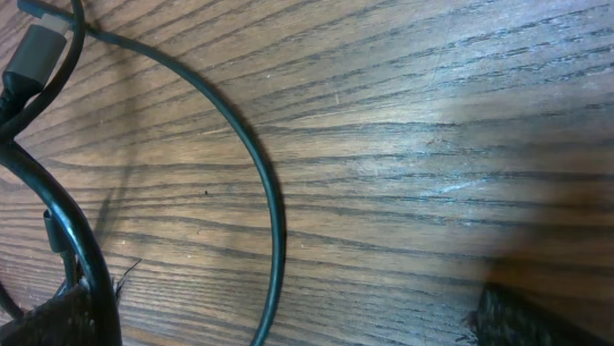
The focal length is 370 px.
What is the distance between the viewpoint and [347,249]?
0.382ft

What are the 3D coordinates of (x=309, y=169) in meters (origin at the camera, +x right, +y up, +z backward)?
(0.001, 0.001, -0.120)

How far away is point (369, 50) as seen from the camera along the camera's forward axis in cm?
10.7

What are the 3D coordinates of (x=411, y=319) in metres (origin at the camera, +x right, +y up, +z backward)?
(0.031, -0.043, -0.109)

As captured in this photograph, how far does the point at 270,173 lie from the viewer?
12.7 cm

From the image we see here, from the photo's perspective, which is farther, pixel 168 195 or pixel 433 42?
pixel 168 195

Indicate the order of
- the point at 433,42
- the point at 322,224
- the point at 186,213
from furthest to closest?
1. the point at 186,213
2. the point at 322,224
3. the point at 433,42

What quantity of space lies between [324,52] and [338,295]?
0.077 m

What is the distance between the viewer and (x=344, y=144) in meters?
0.114

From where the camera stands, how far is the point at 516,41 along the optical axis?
90 millimetres

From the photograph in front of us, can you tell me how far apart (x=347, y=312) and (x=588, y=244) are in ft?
0.223

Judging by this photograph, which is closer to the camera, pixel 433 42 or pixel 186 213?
pixel 433 42

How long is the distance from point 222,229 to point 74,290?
62mm

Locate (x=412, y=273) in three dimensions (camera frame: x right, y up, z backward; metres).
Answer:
(0.031, -0.029, -0.108)

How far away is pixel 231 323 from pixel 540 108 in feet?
0.409

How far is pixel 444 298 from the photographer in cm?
10.4

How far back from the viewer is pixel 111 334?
88mm

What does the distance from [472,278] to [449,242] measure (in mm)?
11

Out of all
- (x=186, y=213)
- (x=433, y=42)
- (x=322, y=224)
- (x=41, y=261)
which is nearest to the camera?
(x=433, y=42)

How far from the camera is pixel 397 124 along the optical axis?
10.6 centimetres

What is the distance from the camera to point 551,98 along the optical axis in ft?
0.289

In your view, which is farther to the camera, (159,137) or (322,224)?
(159,137)

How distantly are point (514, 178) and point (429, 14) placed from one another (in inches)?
1.91
